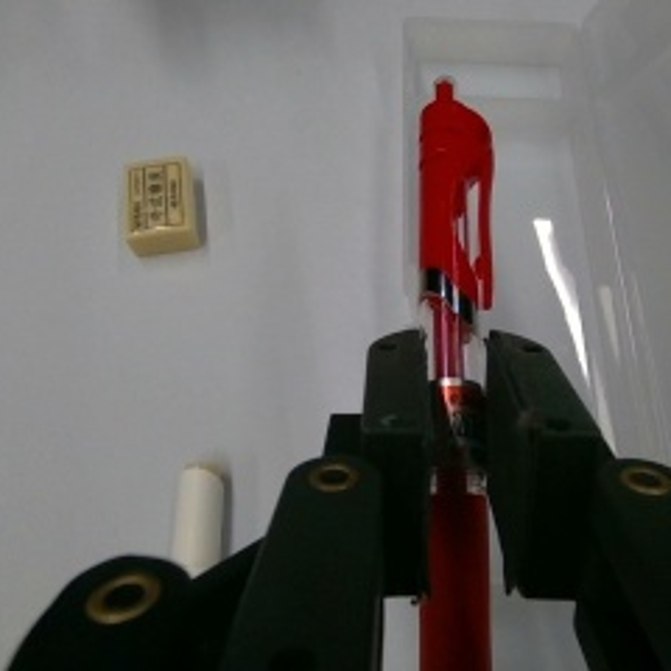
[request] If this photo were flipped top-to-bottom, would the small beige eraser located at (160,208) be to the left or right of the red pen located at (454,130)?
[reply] left
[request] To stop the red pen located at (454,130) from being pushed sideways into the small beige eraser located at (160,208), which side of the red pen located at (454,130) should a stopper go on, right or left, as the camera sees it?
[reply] left
